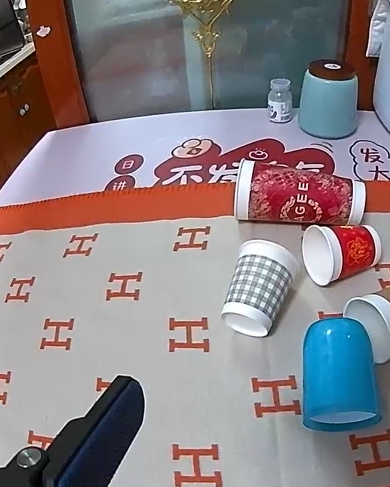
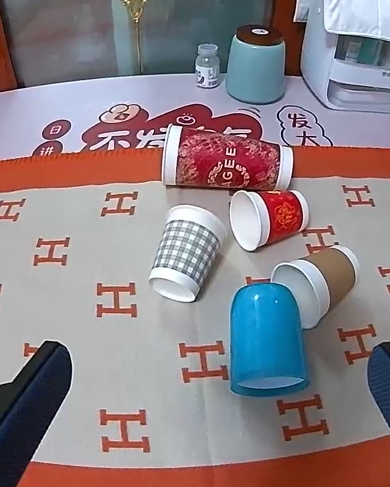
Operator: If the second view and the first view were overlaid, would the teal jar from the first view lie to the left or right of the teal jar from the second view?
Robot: right
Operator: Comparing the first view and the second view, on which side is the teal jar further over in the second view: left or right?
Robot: left
